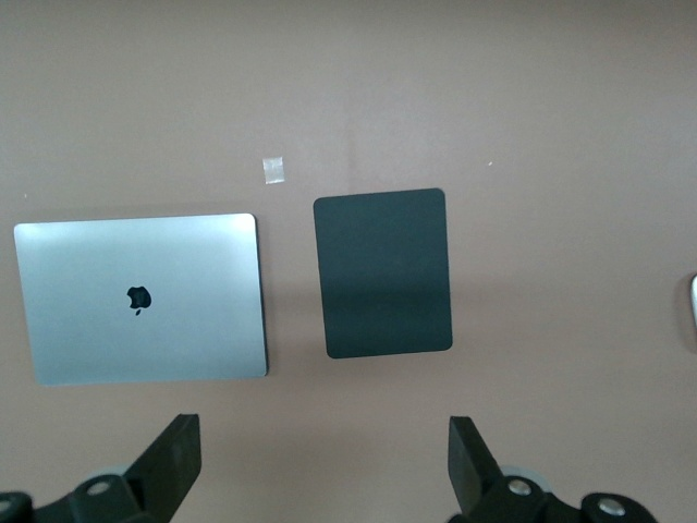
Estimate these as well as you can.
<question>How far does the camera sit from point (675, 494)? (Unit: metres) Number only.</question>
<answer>0.571</answer>
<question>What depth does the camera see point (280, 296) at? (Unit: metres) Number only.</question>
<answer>0.538</answer>
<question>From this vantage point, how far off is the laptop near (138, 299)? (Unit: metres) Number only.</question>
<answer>0.529</answer>
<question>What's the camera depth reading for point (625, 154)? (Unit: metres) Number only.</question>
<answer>0.513</answer>
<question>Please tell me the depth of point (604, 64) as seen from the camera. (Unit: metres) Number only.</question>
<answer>0.500</answer>
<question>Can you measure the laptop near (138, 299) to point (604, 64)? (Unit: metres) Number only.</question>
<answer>0.638</answer>
